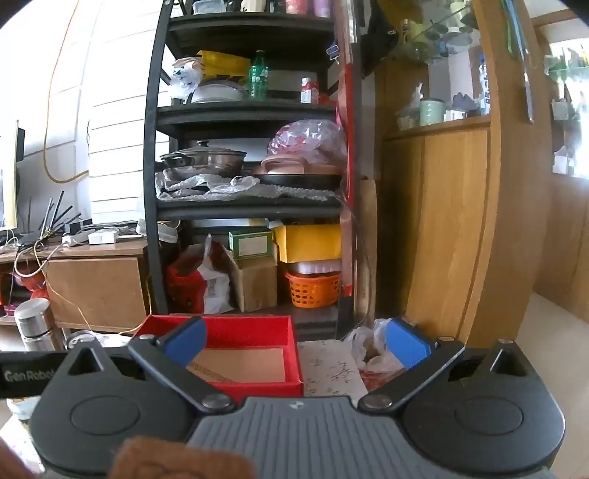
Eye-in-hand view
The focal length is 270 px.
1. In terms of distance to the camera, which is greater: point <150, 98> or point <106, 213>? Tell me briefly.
Point <106, 213>, by depth.
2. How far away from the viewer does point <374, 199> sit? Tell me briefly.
75.7 cm or so.
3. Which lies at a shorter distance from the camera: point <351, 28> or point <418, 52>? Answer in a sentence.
Point <351, 28> is in front.
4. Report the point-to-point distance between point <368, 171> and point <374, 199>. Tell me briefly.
Straight line: 41.7 cm.
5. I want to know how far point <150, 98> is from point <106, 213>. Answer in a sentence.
It's about 59.6 cm.
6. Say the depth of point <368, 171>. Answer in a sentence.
The camera is 111.3 cm from point <368, 171>.
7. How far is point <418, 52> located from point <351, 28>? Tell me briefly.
Roughly 50.3 cm in a straight line.
